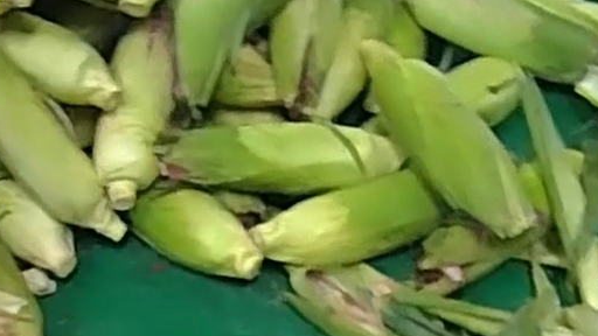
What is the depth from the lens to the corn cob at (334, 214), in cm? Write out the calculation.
Edge pixels: (262, 253), (434, 197)
Real size across the view: about 15.8 cm
Size in the image = sqrt((434 - 262)^2 + (253 - 197)^2) = 181 px
Focal length: about 890 px
Depth = focal length * real size / size in the image = 890 * 15.8 / 181 = 77.7 cm
